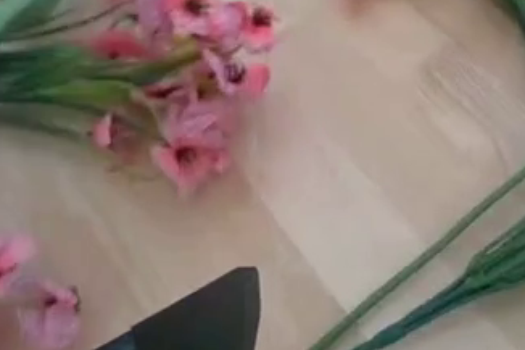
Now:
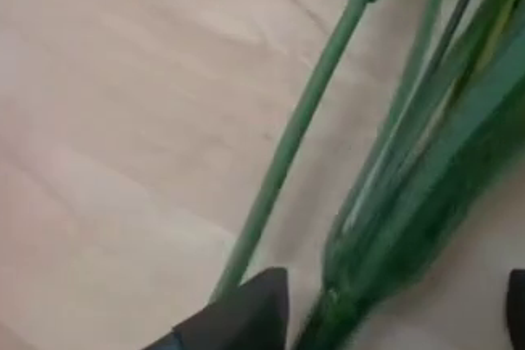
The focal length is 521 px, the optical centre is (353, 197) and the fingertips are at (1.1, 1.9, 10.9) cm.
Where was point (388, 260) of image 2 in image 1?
[499, 277]
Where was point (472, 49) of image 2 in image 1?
out of view
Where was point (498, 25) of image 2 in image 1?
out of view
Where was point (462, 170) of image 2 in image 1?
out of view
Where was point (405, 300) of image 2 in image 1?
[496, 303]
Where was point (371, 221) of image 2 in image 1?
[498, 256]
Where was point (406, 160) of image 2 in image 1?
out of view
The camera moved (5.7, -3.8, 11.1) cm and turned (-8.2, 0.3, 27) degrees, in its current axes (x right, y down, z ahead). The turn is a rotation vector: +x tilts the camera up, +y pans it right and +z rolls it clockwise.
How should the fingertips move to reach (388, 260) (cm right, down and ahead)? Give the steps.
Same point in image 1: (499, 277)
Lens distortion: small
Without the rotation = (499, 277) rotated by (8.2, -0.3, -27) degrees = (499, 131)
Parallax in y = 131 - 260 = -129 px
Pixels from centre = 131 - 197 = -66 px
Depth = (focal length * move down - pixels from centre * move ahead) / parallax = (521 * (-3.8) - (-66) * 11.1) / (-129) = (-1979.8 - (-732.6)) / (-129) = -1247.2 / (-129) = 9.7 cm
Right of the camera = (x - centre x) * depth / focal length = (388 - 353) * 9.7 / 521 = 0.7 cm
Down from the camera = (y - centre y) * depth / focal length = (260 - 197) * 9.7 / 521 = 1.2 cm
From the fingertips = (right, down, depth) - fingertips = (0.7, 1.2, 9.7) - (1.1, 1.9, 10.9) = (-0.4, -0.7, -1.2) cm
Between the fingers? maybe
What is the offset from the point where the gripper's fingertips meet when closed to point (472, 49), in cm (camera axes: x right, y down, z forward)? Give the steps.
Same point in image 1: out of view, so can't triangulate
Estimated depth ~ 10.3 cm
Right of the camera = (x - centre x) * depth / focal length = (472 - 353) * 10.3 / 521 = 2.4 cm
Down from the camera = (y - centre y) * depth / focal length = (49 - 197) * 10.3 / 521 = -2.9 cm
From the fingertips = (right, down, depth) - fingertips = (2.4, -2.9, 10.3) - (1.1, 1.9, 10.9) = (1.3, -4.8, -0.6) cm
Between the fingers? no
